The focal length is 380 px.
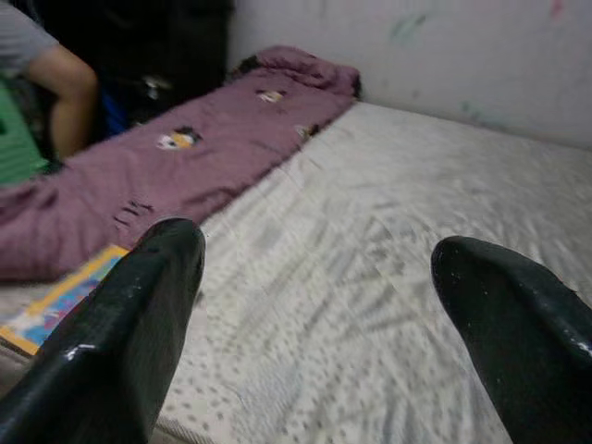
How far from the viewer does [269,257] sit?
63.4 centimetres

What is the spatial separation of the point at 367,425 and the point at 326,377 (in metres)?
0.070

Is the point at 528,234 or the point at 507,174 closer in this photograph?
the point at 528,234

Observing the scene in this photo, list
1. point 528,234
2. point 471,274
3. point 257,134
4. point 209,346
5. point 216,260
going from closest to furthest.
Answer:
point 471,274
point 209,346
point 216,260
point 528,234
point 257,134

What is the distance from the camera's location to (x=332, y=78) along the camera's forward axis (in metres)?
1.350

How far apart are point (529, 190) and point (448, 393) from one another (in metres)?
0.696

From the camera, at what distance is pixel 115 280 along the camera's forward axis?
0.218 ft

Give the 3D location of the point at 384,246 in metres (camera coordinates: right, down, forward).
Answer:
(0.157, 0.045, 0.689)

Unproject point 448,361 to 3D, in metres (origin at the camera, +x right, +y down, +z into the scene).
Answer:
(0.197, 0.183, 0.494)

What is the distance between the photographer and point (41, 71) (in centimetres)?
108.2

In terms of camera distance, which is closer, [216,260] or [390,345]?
[390,345]

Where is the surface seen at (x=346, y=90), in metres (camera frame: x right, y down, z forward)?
(0.172, -0.468, 1.340)

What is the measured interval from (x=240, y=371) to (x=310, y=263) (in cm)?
22.8

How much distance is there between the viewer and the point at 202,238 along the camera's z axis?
0.103 m

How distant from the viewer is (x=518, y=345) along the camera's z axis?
69mm

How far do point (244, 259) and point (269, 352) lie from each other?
0.184 m

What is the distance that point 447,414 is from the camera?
1.420ft

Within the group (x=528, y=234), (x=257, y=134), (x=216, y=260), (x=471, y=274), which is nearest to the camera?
(x=471, y=274)

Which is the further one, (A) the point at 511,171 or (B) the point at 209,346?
(A) the point at 511,171

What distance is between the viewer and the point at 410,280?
0.619 metres

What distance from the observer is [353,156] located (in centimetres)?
100.3

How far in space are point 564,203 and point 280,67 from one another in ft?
3.378

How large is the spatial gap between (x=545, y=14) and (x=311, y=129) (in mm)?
805
